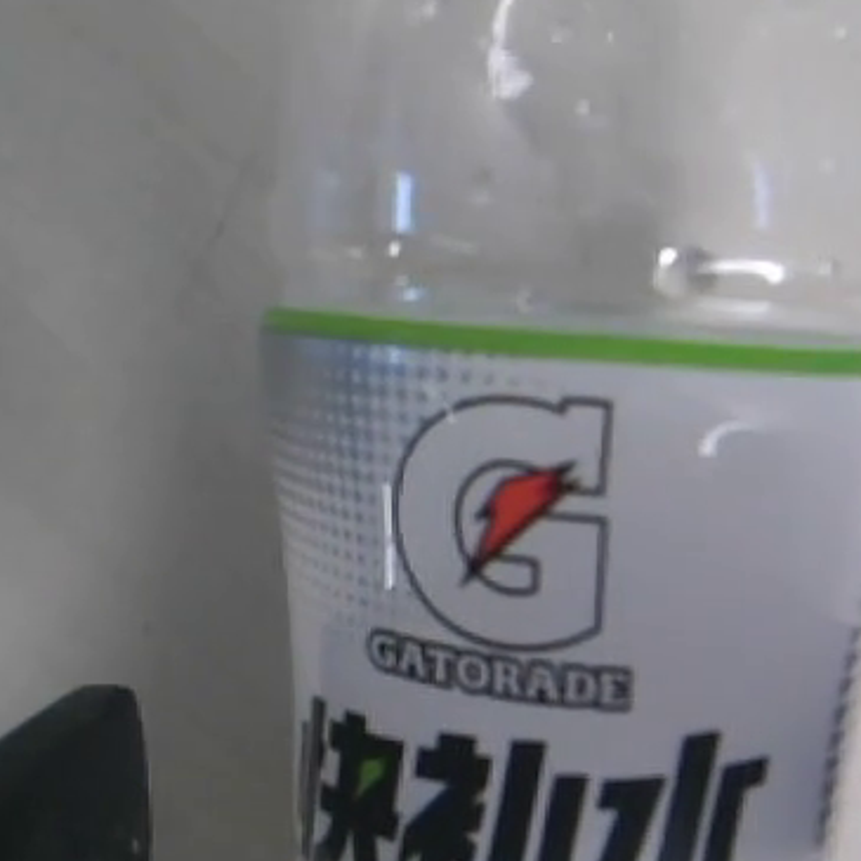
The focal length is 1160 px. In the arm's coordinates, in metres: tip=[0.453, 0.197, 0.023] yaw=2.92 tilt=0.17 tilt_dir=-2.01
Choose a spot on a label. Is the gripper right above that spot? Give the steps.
Label: at (586, 564)
Where the gripper would land: (543, 757)
Gap right in the image ≈ 0.002 m
Gap up in the image ≈ 0.026 m
Image right, in the arm's axes = (cos(yaw), sin(yaw)) = (cos(2.92), sin(2.92)) = (-0.976, 0.220)
Image up, in the arm's axes = (-sin(yaw), cos(yaw)) = (-0.220, -0.976)
Move = gap right × image right + gap up × image up = 0.002 × (-0.976, 0.220) + 0.026 × (-0.220, -0.976) = (-0.008, -0.025) m
New position = tip + move = (0.453, 0.197) + (-0.008, -0.025) = (0.445, 0.172) m
Length of the move = √((-0.008)² + (-0.025)²) = 0.026 m
Lined up (within 0.02 m)? 0.026 ≥ 0.02, so no
